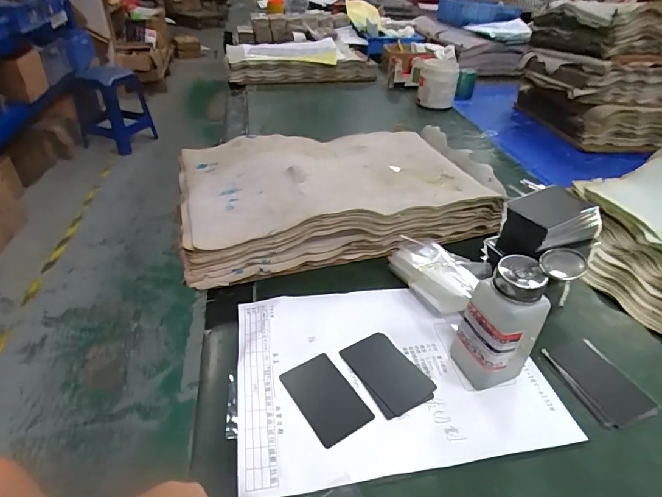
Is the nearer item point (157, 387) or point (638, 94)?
point (638, 94)

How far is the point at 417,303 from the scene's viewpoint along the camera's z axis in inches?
18.76

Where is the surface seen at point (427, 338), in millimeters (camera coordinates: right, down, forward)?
(103, 96, 434)

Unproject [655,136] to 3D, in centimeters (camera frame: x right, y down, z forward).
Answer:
(71.0, -24.6, 88.2)

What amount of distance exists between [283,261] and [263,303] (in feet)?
0.20

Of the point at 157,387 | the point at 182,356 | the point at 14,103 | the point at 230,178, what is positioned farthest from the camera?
the point at 14,103

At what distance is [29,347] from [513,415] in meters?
1.52

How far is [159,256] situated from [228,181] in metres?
1.32

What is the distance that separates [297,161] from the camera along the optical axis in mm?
569

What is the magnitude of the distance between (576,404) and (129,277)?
5.253ft

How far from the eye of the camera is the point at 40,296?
1.51 metres

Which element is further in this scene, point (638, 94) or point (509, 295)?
point (638, 94)

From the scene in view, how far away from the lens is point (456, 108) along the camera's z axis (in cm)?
109.4

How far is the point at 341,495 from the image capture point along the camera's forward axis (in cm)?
30.7

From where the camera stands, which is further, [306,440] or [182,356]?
[182,356]

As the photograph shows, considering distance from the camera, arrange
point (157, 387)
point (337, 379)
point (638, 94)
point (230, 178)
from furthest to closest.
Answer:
1. point (157, 387)
2. point (638, 94)
3. point (230, 178)
4. point (337, 379)

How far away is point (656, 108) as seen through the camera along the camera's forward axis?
0.88m

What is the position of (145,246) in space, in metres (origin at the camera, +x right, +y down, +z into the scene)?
(-0.823, -0.010, 1.799)

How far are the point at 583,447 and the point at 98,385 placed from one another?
1.30 metres

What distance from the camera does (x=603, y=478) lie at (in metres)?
0.32

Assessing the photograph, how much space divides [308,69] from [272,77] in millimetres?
113

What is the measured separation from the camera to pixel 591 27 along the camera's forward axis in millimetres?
874

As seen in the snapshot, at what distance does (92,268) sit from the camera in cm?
158.1
